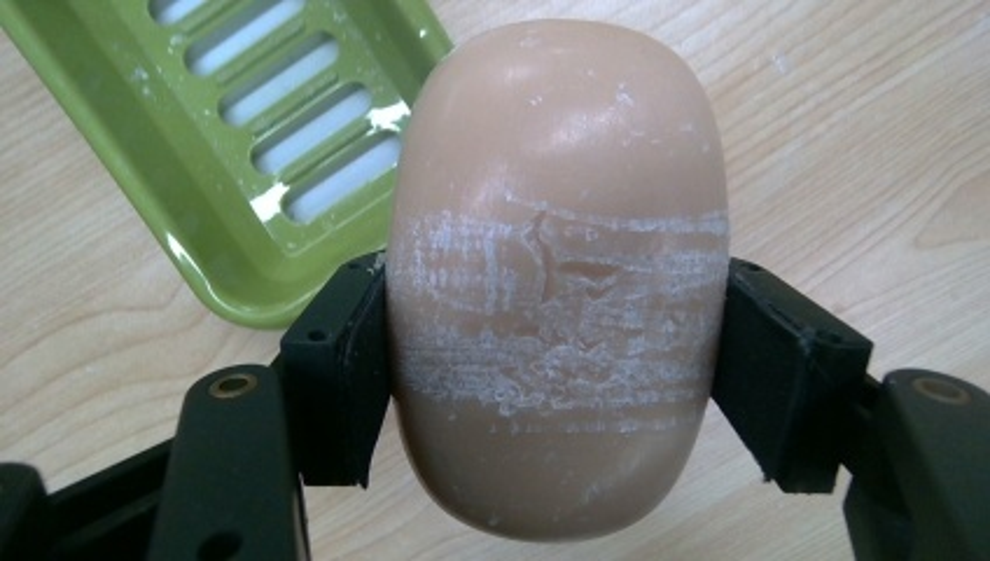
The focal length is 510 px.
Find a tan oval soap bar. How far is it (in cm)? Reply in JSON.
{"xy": [559, 241], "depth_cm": 6.8}
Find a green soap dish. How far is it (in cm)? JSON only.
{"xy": [234, 101], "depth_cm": 15.5}
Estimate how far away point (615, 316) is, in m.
0.071
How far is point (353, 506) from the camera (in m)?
0.181
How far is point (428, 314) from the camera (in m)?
0.074
